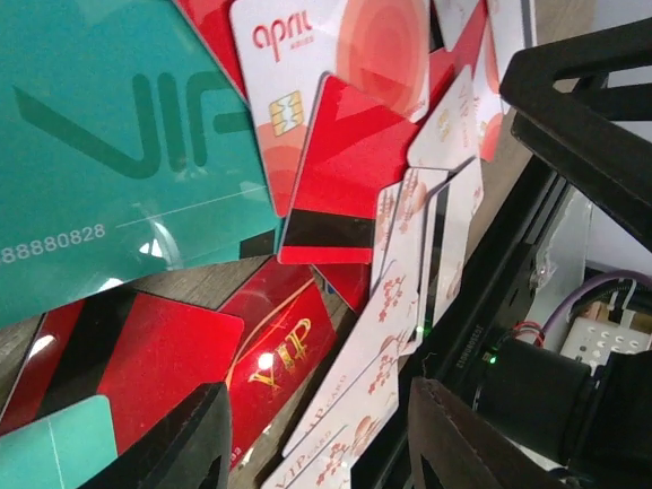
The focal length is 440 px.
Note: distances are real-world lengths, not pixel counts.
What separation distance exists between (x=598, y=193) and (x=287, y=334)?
120 mm

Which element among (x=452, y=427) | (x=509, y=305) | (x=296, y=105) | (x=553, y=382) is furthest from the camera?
(x=509, y=305)

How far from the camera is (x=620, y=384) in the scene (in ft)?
0.791

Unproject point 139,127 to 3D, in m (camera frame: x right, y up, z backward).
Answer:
(-0.037, 0.023, -0.087)

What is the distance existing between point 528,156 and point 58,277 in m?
0.294

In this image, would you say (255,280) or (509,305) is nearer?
(255,280)

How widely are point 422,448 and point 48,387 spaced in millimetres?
76

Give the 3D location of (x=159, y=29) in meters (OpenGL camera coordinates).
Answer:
(-0.033, 0.042, -0.086)

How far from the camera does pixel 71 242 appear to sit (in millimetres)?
83

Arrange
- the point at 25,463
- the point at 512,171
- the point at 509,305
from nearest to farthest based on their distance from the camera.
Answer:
the point at 25,463 < the point at 512,171 < the point at 509,305

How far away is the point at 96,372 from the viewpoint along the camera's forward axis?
0.097m

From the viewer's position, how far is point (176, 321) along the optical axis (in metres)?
0.110

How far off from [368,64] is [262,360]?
0.098 m

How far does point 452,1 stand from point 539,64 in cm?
5.1

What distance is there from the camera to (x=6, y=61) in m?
0.069

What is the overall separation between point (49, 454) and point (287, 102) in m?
0.098

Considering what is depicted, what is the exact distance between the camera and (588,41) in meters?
0.128

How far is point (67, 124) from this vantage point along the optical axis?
7.7 cm

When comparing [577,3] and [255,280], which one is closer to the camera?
[255,280]

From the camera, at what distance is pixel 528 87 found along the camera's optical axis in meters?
0.136

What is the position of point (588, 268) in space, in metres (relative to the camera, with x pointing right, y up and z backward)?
(0.357, -0.032, -0.605)

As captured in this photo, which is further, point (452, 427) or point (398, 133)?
point (398, 133)

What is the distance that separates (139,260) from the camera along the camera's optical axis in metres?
0.094
